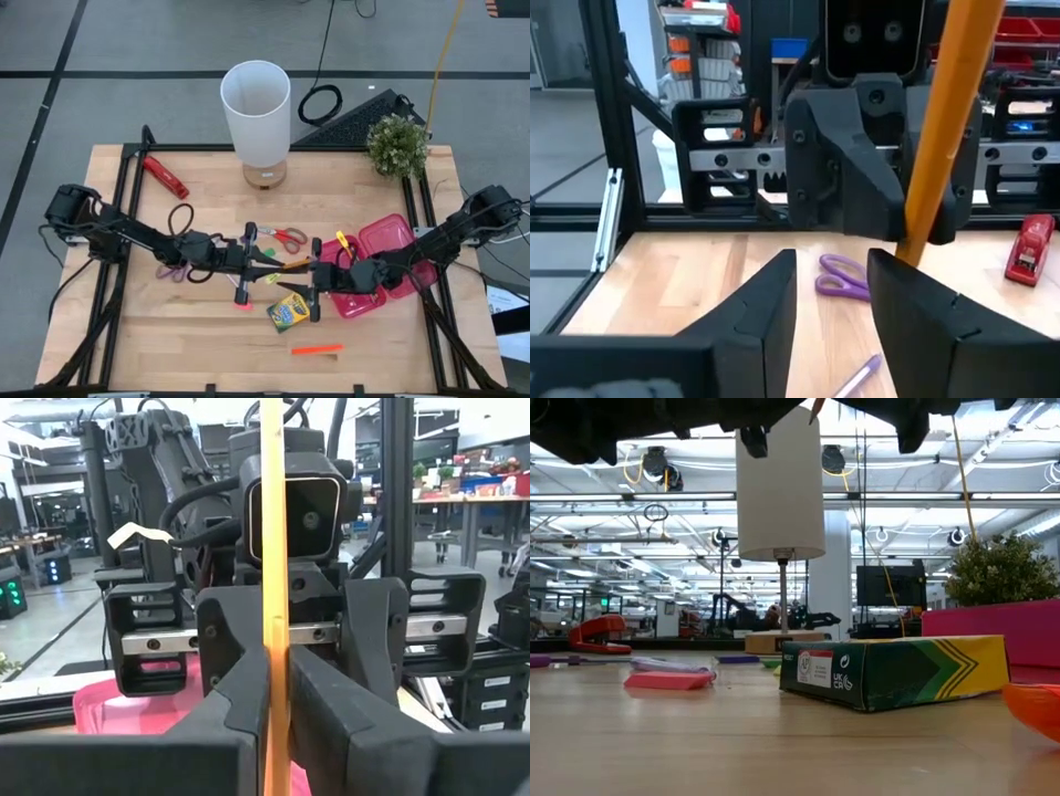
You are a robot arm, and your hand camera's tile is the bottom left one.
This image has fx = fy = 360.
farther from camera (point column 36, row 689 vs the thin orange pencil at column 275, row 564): Point column 36, row 689
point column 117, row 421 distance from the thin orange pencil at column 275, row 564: 15.3 in
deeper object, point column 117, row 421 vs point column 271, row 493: Point column 117, row 421
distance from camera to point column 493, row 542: 156.8 in
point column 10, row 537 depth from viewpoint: 182.8 in
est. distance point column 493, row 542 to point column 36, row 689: 176.9 in
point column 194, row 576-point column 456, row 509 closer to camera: Point column 194, row 576
